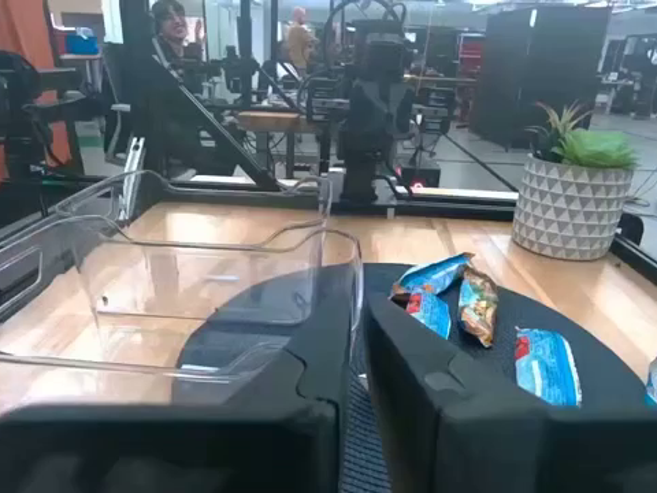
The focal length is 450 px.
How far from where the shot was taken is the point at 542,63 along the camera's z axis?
4.582 m

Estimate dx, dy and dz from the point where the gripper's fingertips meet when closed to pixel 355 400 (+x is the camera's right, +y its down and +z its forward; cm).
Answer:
(1.2, 9.6, 22.1)

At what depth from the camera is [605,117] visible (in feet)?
15.709

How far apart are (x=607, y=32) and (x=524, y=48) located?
816 mm

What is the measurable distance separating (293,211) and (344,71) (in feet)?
0.891

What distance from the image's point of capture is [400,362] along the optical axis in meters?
0.075

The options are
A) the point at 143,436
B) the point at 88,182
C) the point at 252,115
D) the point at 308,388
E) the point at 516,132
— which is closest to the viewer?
the point at 143,436

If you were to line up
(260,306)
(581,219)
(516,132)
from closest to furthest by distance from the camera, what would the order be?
(260,306) < (581,219) < (516,132)

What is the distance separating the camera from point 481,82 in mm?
4769

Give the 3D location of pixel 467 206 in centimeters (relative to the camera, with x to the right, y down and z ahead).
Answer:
(24.3, -7.1, 78.8)

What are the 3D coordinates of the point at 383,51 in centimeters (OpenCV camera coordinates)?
(6.9, -24.6, 56.0)

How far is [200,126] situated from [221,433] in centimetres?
79.0

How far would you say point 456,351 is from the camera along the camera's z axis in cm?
7.4

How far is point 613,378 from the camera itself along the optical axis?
14.88 inches

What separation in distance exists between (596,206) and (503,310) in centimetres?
23.2

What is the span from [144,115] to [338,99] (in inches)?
14.63

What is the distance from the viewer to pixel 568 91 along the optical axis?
4620 mm

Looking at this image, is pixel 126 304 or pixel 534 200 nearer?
pixel 126 304

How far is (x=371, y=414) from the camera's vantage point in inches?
12.57

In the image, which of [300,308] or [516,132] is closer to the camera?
[300,308]

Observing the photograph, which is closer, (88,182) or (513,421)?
(513,421)

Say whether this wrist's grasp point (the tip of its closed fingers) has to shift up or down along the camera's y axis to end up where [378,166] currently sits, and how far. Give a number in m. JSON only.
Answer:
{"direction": "up", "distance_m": 0.151}

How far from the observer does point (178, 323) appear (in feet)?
1.401

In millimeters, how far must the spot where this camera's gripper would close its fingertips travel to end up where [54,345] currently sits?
377

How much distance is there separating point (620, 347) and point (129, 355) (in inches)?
17.82

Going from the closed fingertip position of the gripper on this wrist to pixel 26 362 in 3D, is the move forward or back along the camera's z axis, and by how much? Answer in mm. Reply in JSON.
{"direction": "forward", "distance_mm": 121}

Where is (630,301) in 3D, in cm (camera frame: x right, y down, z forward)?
(34.6, 6.4, 51.7)
